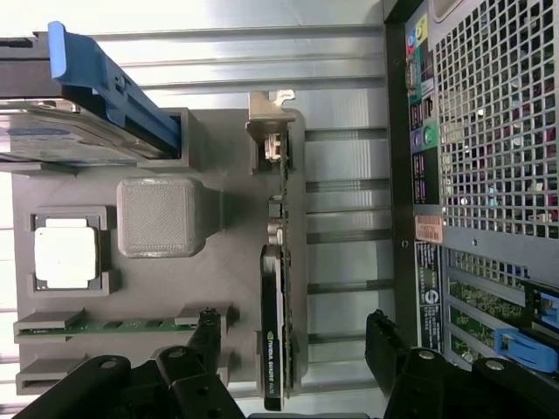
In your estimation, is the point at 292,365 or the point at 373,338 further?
the point at 292,365

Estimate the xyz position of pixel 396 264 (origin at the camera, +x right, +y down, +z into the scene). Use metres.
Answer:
(0.087, 0.037, 0.253)

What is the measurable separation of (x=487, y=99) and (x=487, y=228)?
0.062 metres

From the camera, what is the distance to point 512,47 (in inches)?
5.69

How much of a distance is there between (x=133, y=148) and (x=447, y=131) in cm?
17.8

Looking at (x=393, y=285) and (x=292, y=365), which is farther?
(x=393, y=285)

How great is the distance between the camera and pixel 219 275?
0.261 metres

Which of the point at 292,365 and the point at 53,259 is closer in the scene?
the point at 292,365

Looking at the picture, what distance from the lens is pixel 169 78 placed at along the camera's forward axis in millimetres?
259

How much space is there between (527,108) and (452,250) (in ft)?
0.312

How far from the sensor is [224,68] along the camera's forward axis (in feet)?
0.853

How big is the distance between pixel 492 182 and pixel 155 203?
0.496ft

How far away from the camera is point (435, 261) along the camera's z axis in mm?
251

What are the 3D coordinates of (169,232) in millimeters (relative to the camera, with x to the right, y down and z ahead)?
(-37, 7, 117)

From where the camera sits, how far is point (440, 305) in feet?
0.829

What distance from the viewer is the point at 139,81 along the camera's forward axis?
0.847 feet

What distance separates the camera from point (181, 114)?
0.711 ft

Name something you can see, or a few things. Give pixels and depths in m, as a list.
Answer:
- gpu (272, 350): 0.187 m
